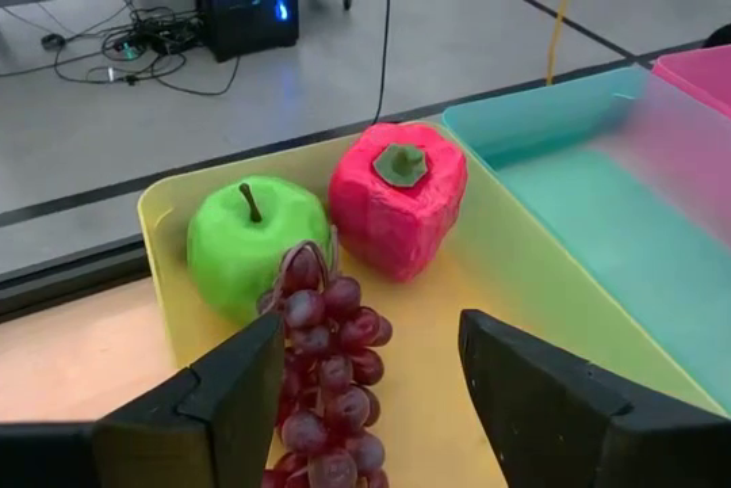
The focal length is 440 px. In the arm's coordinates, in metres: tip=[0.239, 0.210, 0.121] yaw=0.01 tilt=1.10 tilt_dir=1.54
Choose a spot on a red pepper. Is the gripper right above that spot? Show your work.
Red pepper: at (398, 182)
Where the gripper would land: (343, 431)
Error right in the image ≈ 0.028 m
Error up in the image ≈ 0.117 m
Image right, in the arm's axes = (cos(yaw), sin(yaw)) = (cos(0.01), sin(0.01)) = (1.000, 0.010)
Image up, in the arm's axes = (-sin(yaw), cos(yaw)) = (-0.010, 1.000)
Move = error right * image right + error up * image up = 0.028 * (1.000, 0.010) + 0.117 * (-0.010, 1.000) = (0.027, 0.117) m
Target = tip + move = (0.239, 0.210) + (0.027, 0.117) = (0.266, 0.327) m
Length of the move = sqrt(0.027^2 + 0.117^2) = 0.120 m
Lined up (within 0.02 m)? 0.120 >= 0.02, so no
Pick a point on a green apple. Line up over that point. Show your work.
Green apple: at (260, 216)
Where the gripper would land: (343, 431)
Error right in the image ≈ -0.039 m
Error up in the image ≈ 0.091 m
Image right, in the arm's axes = (cos(yaw), sin(yaw)) = (cos(0.01), sin(0.01)) = (1.000, 0.010)
Image up, in the arm's axes = (-sin(yaw), cos(yaw)) = (-0.010, 1.000)
Move = error right * image right + error up * image up = -0.039 * (1.000, 0.010) + 0.091 * (-0.010, 1.000) = (-0.040, 0.091) m
Target = tip + move = (0.239, 0.210) + (-0.040, 0.091) = (0.199, 0.301) m
Length of the move = sqrt((-0.040)^2 + 0.091^2) = 0.099 m
Lined up before the move (within 0.02 m)? 0.099 >= 0.02, so no
